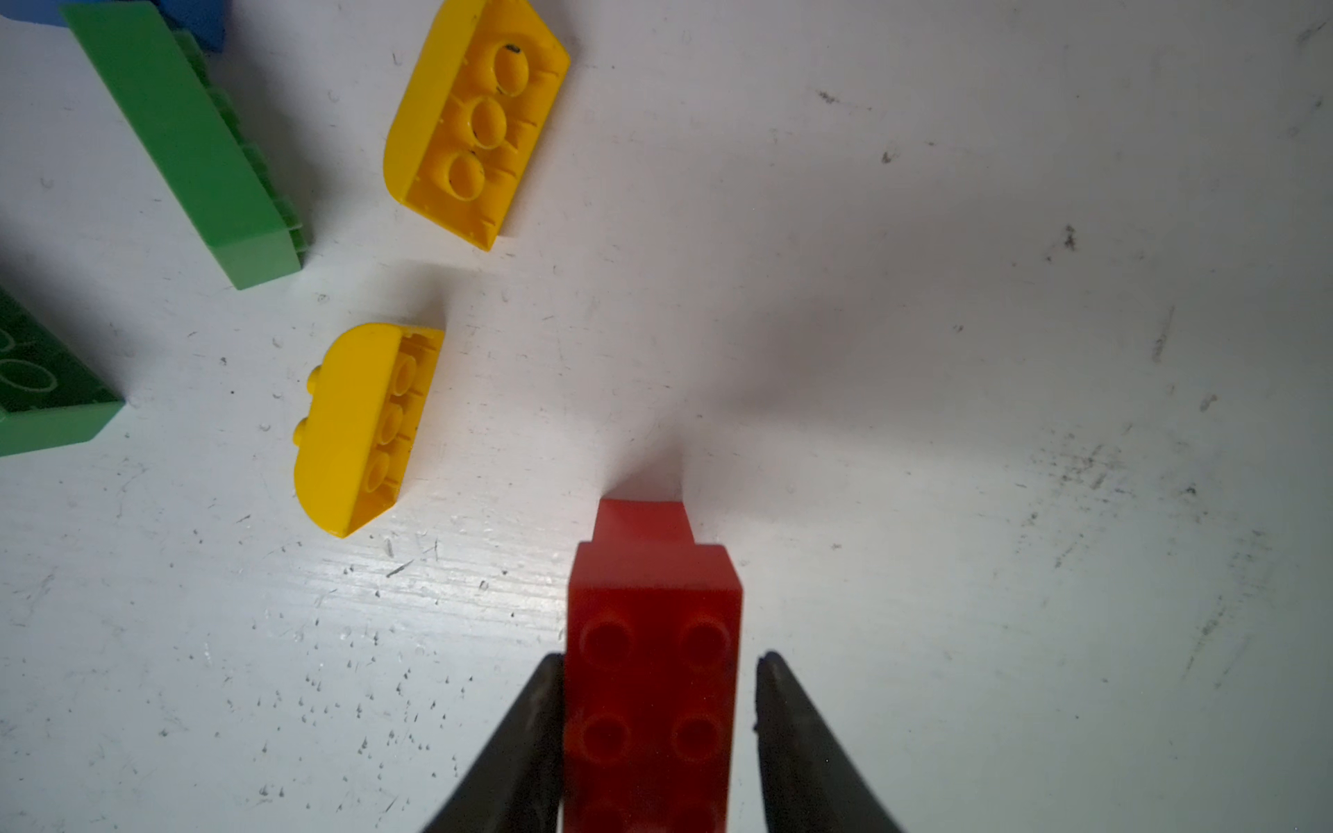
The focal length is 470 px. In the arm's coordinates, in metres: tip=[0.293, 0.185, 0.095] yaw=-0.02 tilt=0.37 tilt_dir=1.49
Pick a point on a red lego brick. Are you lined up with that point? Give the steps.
Red lego brick: pixel (655, 588)
Where the gripper would land: (666, 678)
Gap right in the image ≈ -0.002 m
Gap up in the image ≈ 0.023 m
Image right, in the arm's axes = (cos(yaw), sin(yaw)) = (cos(-0.02), sin(-0.02)) = (1.000, -0.020)
Image up, in the arm's axes = (-sin(yaw), cos(yaw)) = (0.020, 1.000)
Move = gap right × image right + gap up × image up = -0.002 × (1.000, -0.020) + 0.023 × (0.020, 1.000) = (-0.002, 0.023) m
Target = tip + move = (0.293, 0.185) + (-0.002, 0.023) = (0.291, 0.208) m
Distance to move = √((-0.002)² + 0.023²) = 0.023 m
Lined up (within 0.02 m)? 0.023 ≥ 0.02, so no
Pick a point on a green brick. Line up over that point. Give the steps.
Green brick: pixel (146, 59)
Where the gripper would land: (666, 678)
Gap right in the image ≈ -0.140 m
Gap up in the image ≈ 0.135 m
Image right, in the arm's axes = (cos(yaw), sin(yaw)) = (cos(-0.02), sin(-0.02)) = (1.000, -0.020)
Image up, in the arm's axes = (-sin(yaw), cos(yaw)) = (0.020, 1.000)
Move = gap right × image right + gap up × image up = -0.140 × (1.000, -0.020) + 0.135 × (0.020, 1.000) = (-0.137, 0.138) m
Target = tip + move = (0.293, 0.185) + (-0.137, 0.138) = (0.156, 0.323) m
Distance to move = √((-0.137)² + 0.138²) = 0.194 m
Lined up before the move (within 0.02 m)? 0.194 ≥ 0.02, so no
